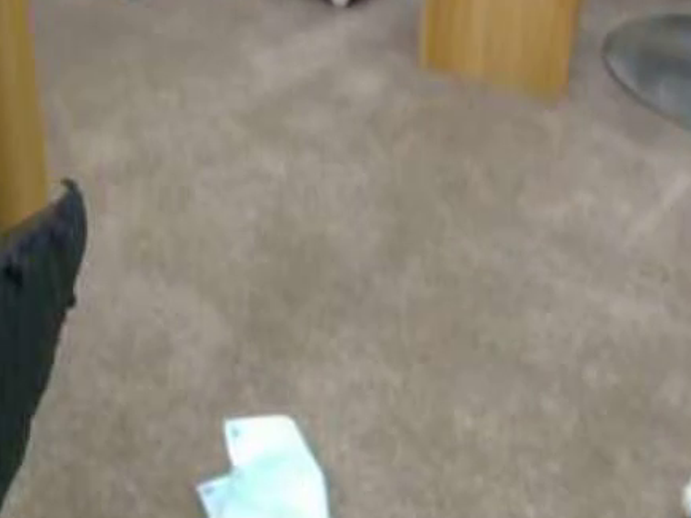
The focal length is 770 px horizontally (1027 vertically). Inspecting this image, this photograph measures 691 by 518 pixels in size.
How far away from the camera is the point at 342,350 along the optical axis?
717 mm

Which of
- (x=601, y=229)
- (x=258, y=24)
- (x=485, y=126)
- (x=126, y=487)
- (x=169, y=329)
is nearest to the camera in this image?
(x=126, y=487)

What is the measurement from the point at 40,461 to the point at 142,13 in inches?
35.06

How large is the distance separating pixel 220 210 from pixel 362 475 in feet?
1.194

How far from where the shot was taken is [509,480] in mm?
611

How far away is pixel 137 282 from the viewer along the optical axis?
30.49 inches

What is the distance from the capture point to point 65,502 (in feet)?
1.877

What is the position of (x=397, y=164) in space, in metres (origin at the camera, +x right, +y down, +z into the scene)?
(0.067, -0.093, 0.990)

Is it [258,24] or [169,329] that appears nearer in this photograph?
[169,329]

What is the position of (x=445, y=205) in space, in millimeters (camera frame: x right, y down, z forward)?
(119, -49, 921)

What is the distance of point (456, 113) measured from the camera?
43.97 inches

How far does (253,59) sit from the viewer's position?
4.045 feet

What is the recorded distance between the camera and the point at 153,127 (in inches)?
40.55

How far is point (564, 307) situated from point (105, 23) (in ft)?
2.961

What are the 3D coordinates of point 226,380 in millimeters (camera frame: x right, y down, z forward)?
(-104, 78, 676)

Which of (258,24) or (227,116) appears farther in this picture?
(258,24)

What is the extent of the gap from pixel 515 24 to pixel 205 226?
55.6cm

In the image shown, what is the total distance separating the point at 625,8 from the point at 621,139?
0.531m

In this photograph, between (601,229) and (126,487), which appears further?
(601,229)

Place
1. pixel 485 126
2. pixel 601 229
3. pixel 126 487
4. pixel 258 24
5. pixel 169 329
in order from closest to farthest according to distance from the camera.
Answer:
pixel 126 487, pixel 169 329, pixel 601 229, pixel 485 126, pixel 258 24

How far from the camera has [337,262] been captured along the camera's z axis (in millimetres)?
818

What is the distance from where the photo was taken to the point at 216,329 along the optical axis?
2.384 ft

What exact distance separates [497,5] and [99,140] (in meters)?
0.594
